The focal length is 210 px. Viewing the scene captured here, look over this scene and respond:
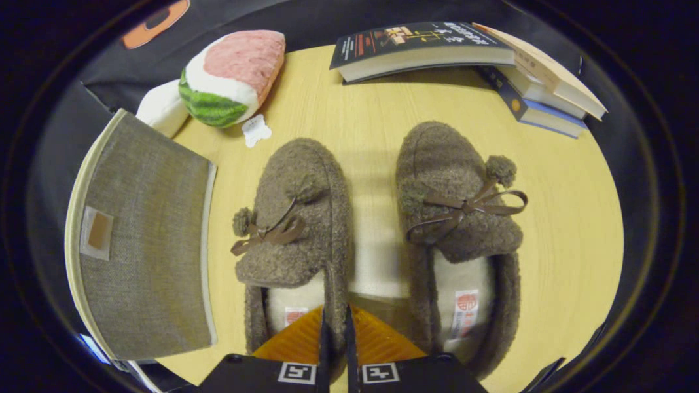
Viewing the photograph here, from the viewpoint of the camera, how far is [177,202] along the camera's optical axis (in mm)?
167

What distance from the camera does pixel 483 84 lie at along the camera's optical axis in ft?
0.819

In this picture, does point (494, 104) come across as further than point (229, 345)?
Yes

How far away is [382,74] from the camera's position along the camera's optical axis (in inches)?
9.55

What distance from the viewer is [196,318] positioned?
14.4cm

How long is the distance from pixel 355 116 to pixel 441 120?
0.106 m

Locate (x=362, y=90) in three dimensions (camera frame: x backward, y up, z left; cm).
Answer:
(-26.8, 17.6, -2.0)

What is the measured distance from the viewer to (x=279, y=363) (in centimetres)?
5.4

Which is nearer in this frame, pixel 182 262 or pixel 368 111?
pixel 182 262

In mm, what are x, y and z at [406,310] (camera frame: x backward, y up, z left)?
(-145, -107, -49)

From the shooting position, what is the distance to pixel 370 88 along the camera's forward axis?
26.8 centimetres

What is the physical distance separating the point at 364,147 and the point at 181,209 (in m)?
0.215

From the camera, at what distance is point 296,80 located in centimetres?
31.1

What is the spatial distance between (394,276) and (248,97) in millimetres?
271

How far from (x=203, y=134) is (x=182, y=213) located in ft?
0.689

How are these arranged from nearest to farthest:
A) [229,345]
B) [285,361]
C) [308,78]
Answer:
[285,361]
[229,345]
[308,78]

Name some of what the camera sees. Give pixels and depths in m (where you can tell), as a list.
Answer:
- grey fabric storage box [143,238]
- watermelon-slice plush toy [231,78]: 0.187 m
- yellow table [372,107]: 0.248 m

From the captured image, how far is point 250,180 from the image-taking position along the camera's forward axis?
23.0 centimetres
